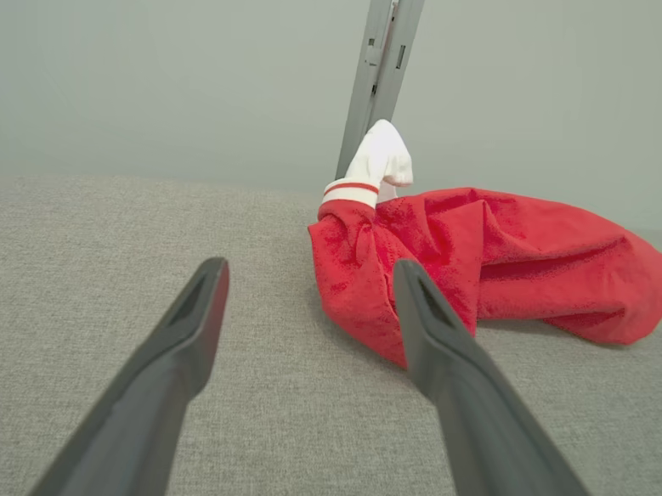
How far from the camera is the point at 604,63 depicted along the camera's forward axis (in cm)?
72.0

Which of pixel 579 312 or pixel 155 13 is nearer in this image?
pixel 579 312

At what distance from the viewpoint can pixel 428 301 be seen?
9.2 cm

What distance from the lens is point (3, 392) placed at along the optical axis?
0.619 feet

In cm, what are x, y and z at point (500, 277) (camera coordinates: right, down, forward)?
(11.5, 1.9, 28.8)

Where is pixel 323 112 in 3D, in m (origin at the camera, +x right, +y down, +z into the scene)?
(-0.012, -0.230, 0.700)

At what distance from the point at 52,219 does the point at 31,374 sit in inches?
6.48

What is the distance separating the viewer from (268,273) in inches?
11.93

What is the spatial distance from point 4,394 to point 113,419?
18.3cm

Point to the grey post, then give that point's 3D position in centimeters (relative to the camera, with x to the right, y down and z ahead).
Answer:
(382,52), at (8.3, -31.2, 66.2)

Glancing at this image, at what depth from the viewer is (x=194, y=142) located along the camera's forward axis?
27.38 inches

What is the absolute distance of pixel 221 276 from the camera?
0.10 m

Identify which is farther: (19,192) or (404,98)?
(404,98)

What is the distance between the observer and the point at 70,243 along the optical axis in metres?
0.29

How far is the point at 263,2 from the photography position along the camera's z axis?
1.960 ft

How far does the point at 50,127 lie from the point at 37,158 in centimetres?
6.4

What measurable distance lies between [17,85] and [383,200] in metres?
0.66
